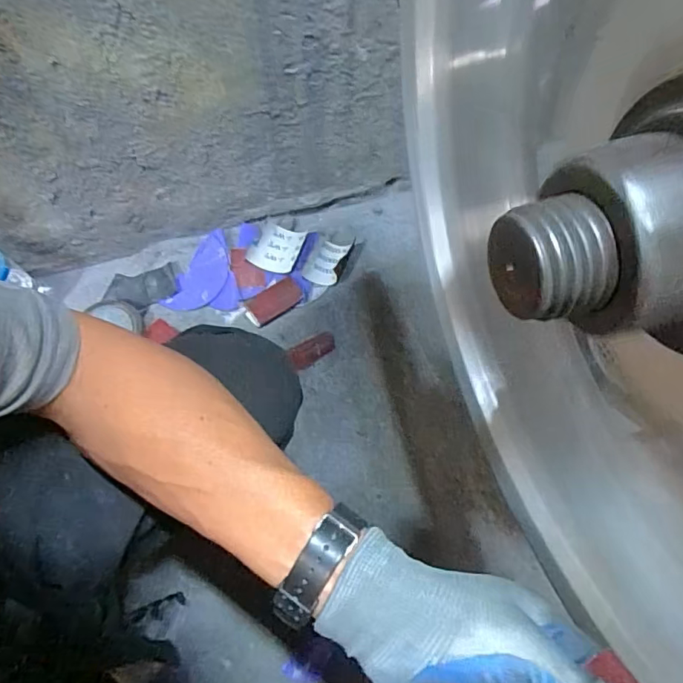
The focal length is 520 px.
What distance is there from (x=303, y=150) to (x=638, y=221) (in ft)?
2.420

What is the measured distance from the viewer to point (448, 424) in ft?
2.722

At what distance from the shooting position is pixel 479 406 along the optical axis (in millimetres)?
407

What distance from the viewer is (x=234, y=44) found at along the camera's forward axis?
627mm

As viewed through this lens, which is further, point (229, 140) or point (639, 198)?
point (229, 140)

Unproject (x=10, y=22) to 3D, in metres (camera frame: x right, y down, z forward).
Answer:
(-0.336, -0.323, 0.525)

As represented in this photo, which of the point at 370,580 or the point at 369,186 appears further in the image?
the point at 369,186

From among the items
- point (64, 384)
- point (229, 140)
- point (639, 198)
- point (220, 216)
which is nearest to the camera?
point (639, 198)

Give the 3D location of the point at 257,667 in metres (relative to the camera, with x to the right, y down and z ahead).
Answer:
(-0.114, 0.439, 0.698)

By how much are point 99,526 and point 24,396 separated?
13.1 centimetres

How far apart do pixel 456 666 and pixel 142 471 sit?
0.203m

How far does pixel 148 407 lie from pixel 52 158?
0.533 m

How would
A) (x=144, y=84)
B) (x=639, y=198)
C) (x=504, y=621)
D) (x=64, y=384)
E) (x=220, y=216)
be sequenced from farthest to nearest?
(x=220, y=216) > (x=144, y=84) > (x=64, y=384) > (x=504, y=621) > (x=639, y=198)

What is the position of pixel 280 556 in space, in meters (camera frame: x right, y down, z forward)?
(-0.035, 0.123, 0.297)

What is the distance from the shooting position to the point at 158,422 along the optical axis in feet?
1.026

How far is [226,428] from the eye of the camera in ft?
1.060

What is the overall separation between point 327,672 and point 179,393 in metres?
0.554

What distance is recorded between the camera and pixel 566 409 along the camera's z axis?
38.0 centimetres

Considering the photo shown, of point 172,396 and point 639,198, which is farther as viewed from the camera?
point 172,396

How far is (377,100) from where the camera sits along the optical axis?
772 mm

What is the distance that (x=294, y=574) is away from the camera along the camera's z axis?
0.947 ft

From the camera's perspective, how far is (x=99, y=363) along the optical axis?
1.057 feet

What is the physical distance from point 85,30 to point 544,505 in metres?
0.640
